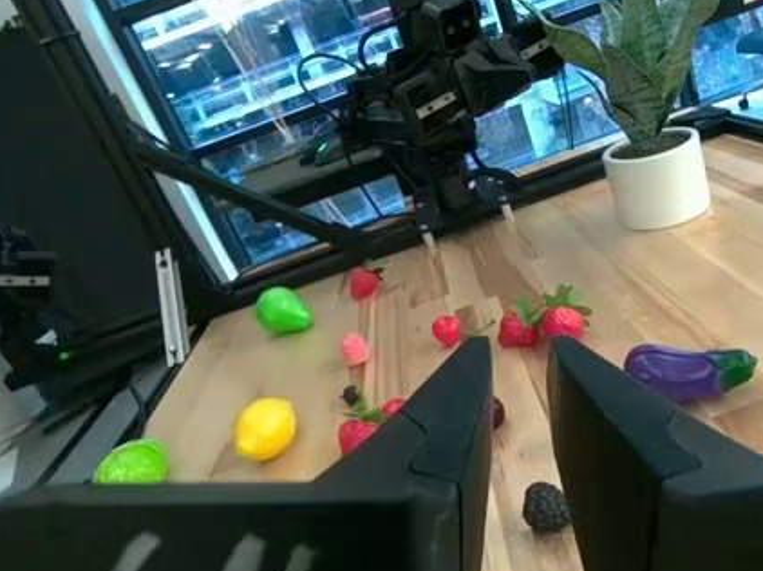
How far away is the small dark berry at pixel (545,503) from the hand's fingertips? 21.9 cm
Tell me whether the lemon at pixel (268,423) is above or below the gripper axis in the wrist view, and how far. 20.2 cm down
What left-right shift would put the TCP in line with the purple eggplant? 11.4 cm right
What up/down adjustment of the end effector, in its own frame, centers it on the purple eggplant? 12.4 cm down
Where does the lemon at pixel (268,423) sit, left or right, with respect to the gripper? Left
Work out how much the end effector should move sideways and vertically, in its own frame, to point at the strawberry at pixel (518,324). 2.5 cm right / 15.3 cm down
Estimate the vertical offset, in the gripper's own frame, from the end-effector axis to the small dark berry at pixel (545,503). 16.5 cm down
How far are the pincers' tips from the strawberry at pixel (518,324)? 35.4 cm
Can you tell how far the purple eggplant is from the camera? 33.5 cm
